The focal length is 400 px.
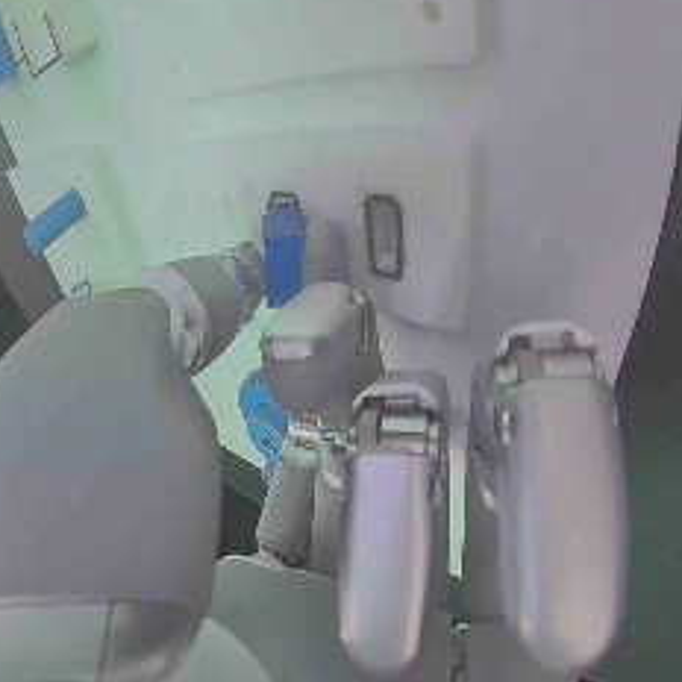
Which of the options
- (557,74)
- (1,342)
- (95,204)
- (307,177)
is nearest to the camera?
(557,74)

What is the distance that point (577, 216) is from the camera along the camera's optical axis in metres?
0.100

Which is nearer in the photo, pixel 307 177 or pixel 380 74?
pixel 380 74

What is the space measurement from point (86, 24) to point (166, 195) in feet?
0.246

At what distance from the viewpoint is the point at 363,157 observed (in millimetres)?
114

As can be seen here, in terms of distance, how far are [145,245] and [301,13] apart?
0.500 feet

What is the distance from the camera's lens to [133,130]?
15.9 cm

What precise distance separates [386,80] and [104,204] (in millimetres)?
165

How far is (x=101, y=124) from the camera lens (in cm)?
16.7

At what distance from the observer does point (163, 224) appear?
18.7 cm

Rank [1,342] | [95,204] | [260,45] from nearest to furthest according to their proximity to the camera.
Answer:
[260,45], [95,204], [1,342]

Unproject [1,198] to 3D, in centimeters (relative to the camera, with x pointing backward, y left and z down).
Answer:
(-31.2, 35.4, -12.6)

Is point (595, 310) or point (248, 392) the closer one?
point (595, 310)

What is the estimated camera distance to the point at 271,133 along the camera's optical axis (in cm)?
12.6

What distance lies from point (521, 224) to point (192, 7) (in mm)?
114

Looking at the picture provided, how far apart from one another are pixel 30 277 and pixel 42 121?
0.294m

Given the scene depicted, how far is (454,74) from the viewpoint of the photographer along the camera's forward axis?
0.312 ft

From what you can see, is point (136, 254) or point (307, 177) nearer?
point (307, 177)

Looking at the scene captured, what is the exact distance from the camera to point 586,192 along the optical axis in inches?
3.75

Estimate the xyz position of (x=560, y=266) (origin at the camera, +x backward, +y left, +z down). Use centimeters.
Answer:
(-10.9, -6.4, -1.7)

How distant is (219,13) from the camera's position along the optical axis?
0.104 m

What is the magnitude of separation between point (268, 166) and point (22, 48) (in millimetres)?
149

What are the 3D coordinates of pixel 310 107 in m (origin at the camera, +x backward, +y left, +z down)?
(-0.117, 0.008, -0.058)
